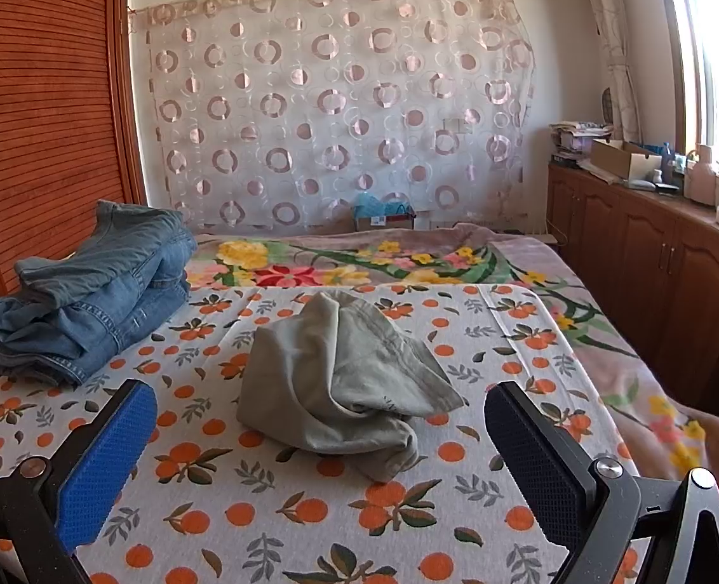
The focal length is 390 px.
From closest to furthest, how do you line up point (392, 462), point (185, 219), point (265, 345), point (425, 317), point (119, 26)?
point (392, 462) → point (265, 345) → point (425, 317) → point (119, 26) → point (185, 219)

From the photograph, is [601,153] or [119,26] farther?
[601,153]

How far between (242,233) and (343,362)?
83.06 inches

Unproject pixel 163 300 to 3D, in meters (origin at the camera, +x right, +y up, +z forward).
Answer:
(-0.261, -0.014, 0.481)

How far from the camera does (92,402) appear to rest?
329mm

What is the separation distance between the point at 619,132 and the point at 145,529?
234.0cm

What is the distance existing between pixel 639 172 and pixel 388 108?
134.5 centimetres

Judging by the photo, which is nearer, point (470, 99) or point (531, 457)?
point (531, 457)

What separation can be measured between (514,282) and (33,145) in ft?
4.827

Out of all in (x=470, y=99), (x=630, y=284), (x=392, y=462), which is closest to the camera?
(x=392, y=462)

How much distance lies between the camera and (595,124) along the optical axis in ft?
5.805

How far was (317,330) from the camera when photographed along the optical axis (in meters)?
0.326

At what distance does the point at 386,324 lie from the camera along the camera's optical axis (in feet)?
1.121

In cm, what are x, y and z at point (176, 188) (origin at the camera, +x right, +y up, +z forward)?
(-110.3, 62.2, 213.9)

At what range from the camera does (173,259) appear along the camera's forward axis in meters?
0.480

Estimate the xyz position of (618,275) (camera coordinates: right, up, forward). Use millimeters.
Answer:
(1166, 54, 1485)

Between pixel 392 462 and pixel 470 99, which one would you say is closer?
pixel 392 462

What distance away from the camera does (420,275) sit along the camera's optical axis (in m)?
1.235

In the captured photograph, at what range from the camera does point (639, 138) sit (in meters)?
1.588

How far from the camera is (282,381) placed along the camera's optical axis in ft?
0.950

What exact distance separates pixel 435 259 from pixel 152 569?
1.254 metres

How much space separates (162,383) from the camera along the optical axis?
36.8 centimetres

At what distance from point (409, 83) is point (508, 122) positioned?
0.602m
